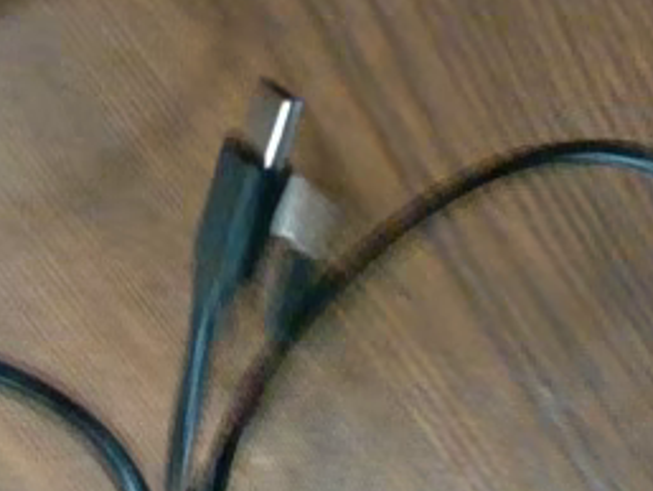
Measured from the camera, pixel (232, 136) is 0.179 m away.
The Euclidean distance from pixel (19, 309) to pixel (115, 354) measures 0.025 m.
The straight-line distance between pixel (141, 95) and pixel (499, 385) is 0.100 m.
